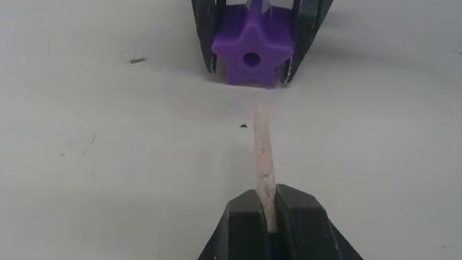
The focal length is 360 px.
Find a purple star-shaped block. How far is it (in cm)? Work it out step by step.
Location: (254, 41)
Opposite edges: (240, 84), (269, 2)
Span in pixels = sqrt((269 - 240)^2 + (84 - 2)^2) = 87 px
Real span: about 3.6 cm
Distance = focal length * real span / span in pixels = 360 * 3.6 / 87 = 14.9 cm
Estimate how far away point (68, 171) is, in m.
0.13
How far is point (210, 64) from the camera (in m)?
0.15
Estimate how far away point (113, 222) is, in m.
0.12
